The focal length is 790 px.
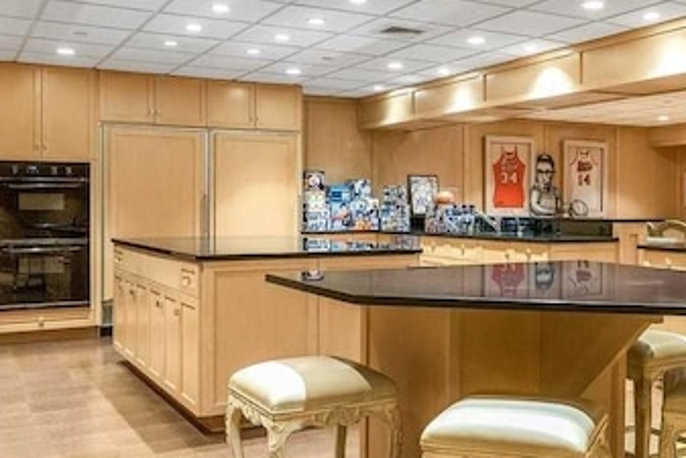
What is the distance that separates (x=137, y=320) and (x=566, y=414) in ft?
13.4

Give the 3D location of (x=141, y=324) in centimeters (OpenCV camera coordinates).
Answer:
(-133, 64, 554)

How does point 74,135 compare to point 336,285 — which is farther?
point 74,135

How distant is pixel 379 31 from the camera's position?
582 cm

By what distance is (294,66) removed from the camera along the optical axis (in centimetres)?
736

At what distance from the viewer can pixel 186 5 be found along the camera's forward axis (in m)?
5.21

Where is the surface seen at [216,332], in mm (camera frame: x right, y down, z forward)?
(-661, 552, 4359)

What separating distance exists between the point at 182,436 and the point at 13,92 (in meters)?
4.42

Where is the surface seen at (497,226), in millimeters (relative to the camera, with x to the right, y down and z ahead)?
(1615, -21, 8131)

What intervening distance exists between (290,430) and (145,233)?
18.8ft

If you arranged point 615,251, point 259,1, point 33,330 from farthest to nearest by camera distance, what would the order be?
point 33,330 → point 615,251 → point 259,1

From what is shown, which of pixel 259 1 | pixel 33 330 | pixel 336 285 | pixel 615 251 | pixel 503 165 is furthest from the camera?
pixel 503 165

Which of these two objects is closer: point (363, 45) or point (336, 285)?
point (336, 285)

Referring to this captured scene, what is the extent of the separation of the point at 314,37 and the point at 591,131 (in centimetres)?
592

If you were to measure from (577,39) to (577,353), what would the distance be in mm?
3861

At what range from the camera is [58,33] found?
6.21m

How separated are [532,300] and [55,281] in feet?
20.4

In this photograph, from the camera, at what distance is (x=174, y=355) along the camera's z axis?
4.79 m

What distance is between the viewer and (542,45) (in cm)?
615

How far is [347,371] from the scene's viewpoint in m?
2.67

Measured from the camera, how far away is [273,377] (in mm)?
2649

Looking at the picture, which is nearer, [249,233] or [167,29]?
[167,29]

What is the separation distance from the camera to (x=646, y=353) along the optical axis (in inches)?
116
